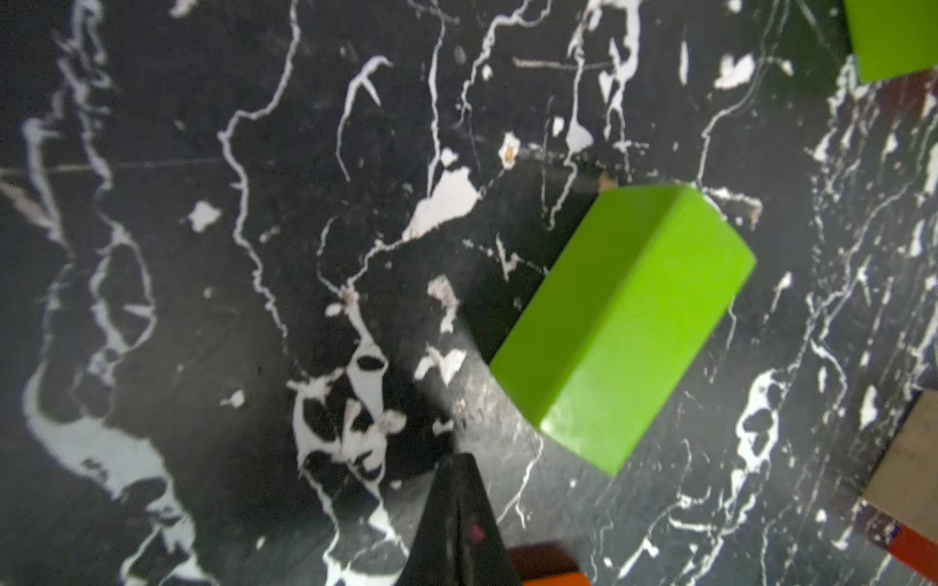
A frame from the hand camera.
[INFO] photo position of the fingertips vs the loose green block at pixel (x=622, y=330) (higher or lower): Lower.
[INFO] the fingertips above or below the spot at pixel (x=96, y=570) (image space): Above.
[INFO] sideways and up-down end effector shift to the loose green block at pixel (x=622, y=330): Right by 3.6 cm; up by 4.7 cm.
